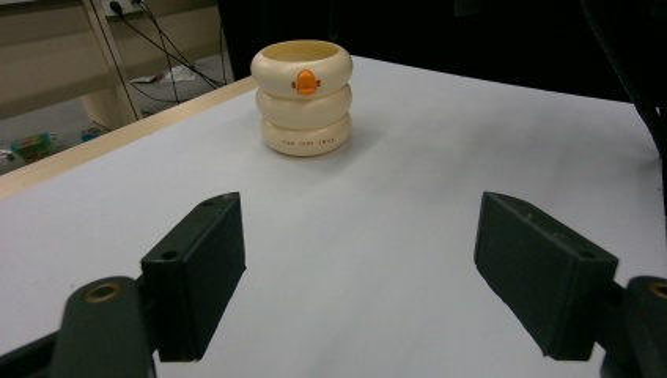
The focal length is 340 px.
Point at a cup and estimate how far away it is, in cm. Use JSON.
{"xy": [302, 66], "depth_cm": 30.6}
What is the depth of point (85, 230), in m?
0.281
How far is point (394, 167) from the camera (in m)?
0.352
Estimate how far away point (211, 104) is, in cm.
52.8
